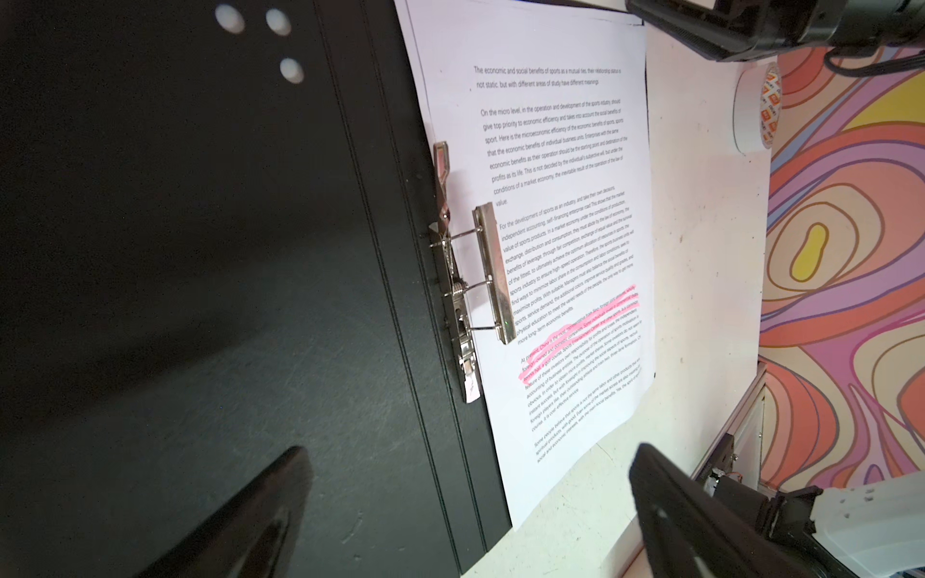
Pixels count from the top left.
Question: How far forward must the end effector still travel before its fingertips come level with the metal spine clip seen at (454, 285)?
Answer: 91 mm more.

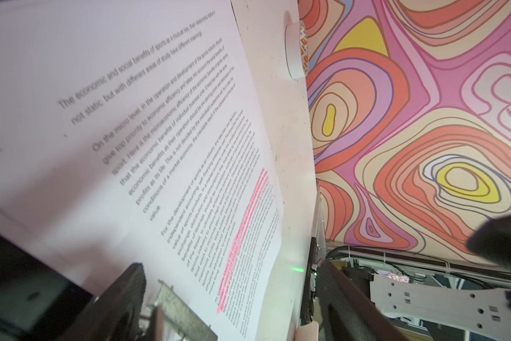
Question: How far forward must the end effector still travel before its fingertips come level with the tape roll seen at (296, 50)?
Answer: 348 mm more.

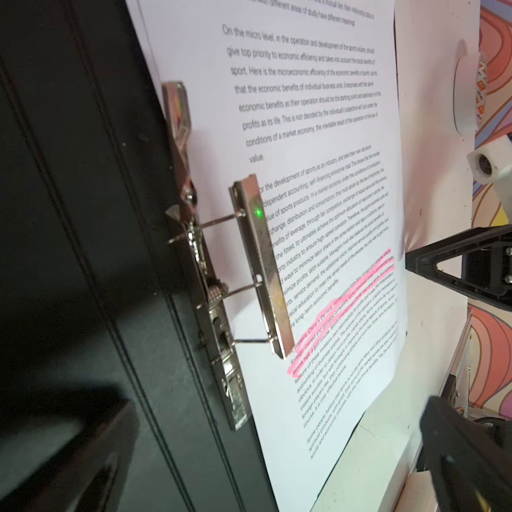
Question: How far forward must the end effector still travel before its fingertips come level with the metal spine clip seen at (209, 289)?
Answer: 32 mm more.

